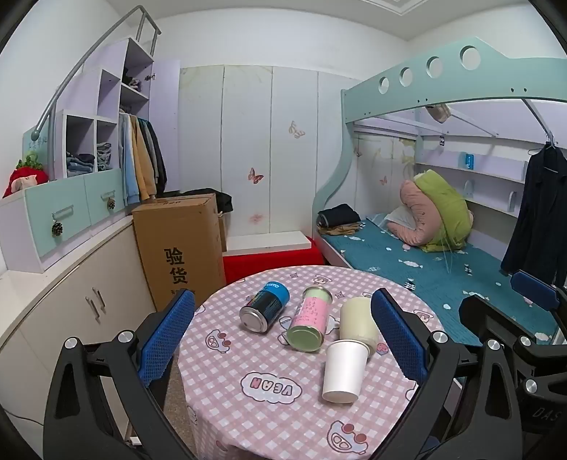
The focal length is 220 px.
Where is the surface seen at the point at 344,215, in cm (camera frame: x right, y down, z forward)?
(48.8, -11.5, 172.2)

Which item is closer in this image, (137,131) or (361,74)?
(137,131)

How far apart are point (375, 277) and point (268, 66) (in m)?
1.766

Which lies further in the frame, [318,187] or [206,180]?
[318,187]

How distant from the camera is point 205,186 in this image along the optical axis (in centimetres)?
167.5

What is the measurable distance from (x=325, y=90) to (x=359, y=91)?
36.2 cm

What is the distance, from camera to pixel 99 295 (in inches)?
24.29

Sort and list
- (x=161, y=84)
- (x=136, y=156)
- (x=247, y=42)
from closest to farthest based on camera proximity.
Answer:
(x=136, y=156), (x=161, y=84), (x=247, y=42)

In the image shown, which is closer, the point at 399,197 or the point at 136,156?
the point at 136,156

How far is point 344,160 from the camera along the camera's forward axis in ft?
5.963

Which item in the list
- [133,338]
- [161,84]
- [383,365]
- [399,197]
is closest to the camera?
[133,338]

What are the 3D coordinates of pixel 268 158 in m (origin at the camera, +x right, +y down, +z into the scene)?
(-0.117, -0.572, 1.720)

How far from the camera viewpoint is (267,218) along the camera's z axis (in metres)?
1.871

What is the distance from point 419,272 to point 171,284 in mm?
1431

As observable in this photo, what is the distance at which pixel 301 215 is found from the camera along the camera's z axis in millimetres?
1926

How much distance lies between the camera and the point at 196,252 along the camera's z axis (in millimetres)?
1097

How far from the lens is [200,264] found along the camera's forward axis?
1124 mm

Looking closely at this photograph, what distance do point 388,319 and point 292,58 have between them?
2051 millimetres

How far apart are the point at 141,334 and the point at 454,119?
2286 mm

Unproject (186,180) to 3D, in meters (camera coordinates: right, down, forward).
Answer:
(-0.768, -0.391, 1.624)

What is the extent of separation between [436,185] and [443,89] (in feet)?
2.982

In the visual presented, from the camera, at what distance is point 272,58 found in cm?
145.3

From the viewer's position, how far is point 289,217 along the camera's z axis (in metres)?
1.910
